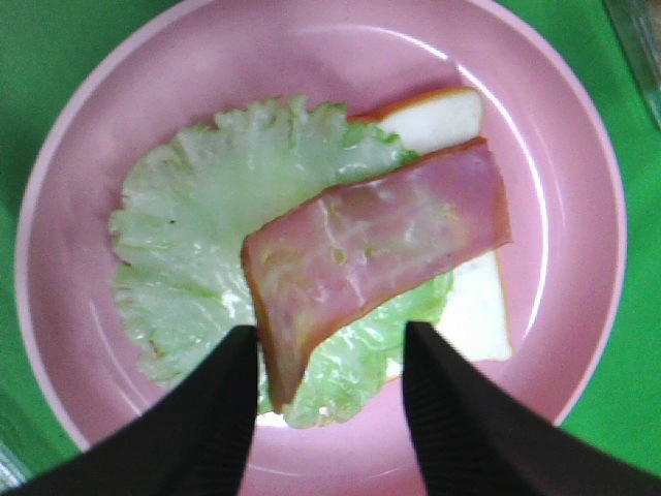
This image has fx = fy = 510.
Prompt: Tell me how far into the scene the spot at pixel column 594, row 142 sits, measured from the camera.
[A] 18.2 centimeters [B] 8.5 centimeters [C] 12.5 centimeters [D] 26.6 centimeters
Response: A

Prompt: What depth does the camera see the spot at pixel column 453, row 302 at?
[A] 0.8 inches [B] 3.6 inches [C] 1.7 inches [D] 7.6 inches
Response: D

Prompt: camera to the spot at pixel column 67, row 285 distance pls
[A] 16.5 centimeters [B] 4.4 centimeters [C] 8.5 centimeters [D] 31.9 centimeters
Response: A

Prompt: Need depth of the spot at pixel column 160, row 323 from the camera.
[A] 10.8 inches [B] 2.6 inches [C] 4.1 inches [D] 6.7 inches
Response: D

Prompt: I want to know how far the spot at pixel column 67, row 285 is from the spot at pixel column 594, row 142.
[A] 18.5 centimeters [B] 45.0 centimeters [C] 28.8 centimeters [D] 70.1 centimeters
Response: A

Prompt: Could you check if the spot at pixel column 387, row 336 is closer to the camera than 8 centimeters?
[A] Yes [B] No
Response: B

